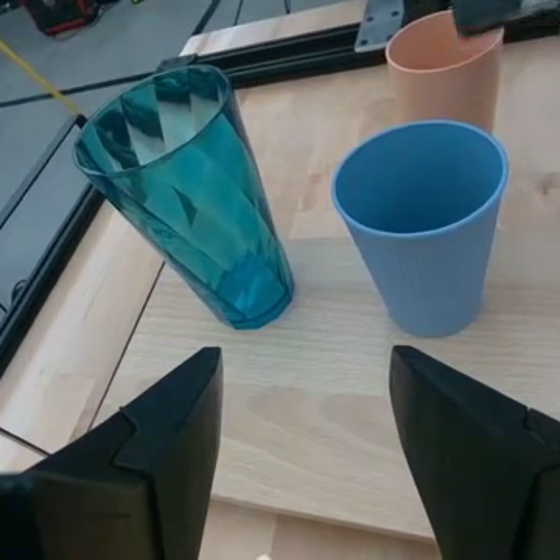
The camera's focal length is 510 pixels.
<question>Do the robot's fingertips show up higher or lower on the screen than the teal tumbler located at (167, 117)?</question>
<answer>Lower</answer>
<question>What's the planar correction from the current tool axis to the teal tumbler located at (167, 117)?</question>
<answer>Left by 6.7 cm; up by 4.7 cm</answer>
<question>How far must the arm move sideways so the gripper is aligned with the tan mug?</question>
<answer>Right by 11.5 cm</answer>
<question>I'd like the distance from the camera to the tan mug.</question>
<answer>33.7 cm</answer>
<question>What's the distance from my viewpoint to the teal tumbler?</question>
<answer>29.8 cm</answer>
